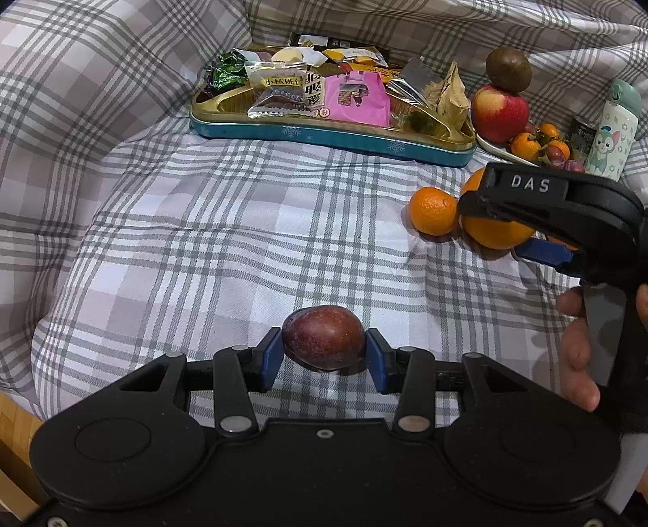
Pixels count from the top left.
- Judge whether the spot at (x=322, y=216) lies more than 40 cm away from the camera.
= No.
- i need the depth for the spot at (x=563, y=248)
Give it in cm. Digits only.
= 17.3
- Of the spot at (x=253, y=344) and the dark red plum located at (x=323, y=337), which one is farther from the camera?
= spot at (x=253, y=344)
